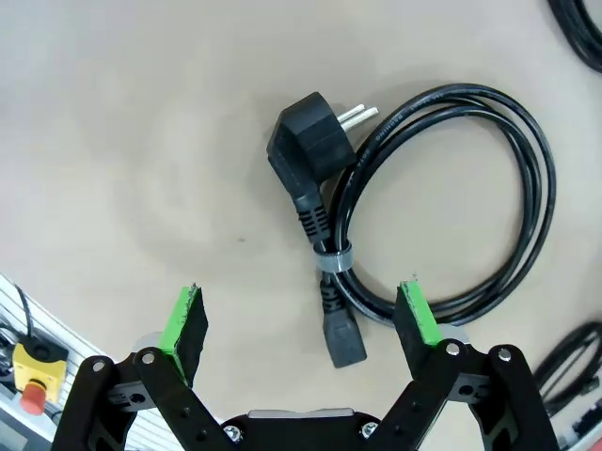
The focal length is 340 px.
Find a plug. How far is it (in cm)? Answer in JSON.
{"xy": [310, 149], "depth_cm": 14.2}
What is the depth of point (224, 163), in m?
0.17
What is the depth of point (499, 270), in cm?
21.3
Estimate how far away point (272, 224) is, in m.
0.18
